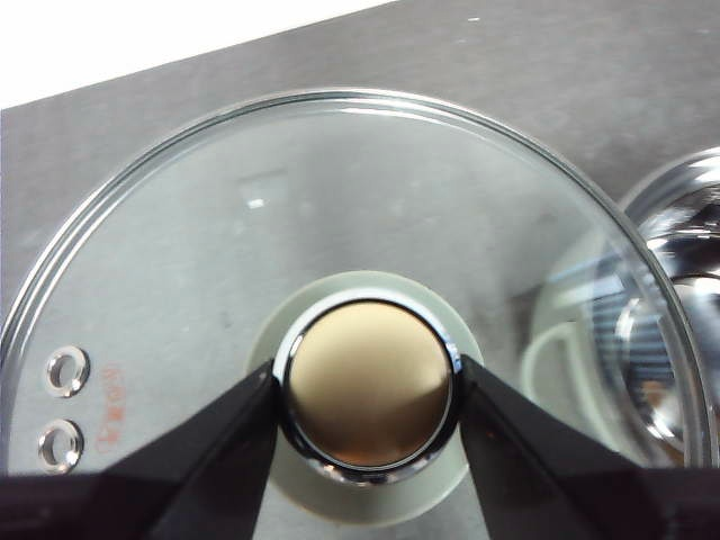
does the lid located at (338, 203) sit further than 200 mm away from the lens yes
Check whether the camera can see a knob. yes
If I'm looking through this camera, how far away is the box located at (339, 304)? not in the image
